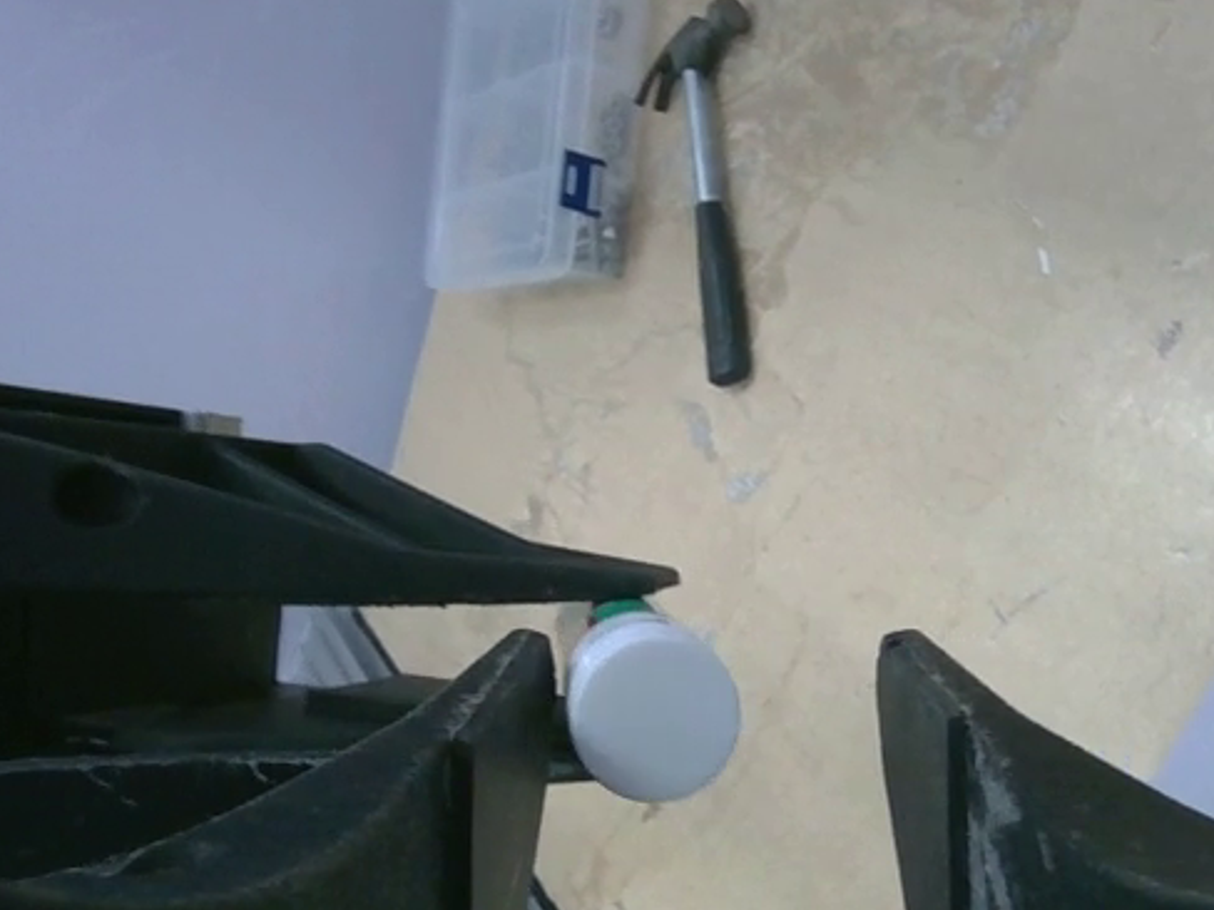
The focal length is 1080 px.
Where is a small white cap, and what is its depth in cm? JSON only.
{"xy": [650, 689], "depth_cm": 12.5}
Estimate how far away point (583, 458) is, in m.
0.551
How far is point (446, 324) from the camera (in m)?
0.676
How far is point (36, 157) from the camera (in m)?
0.572
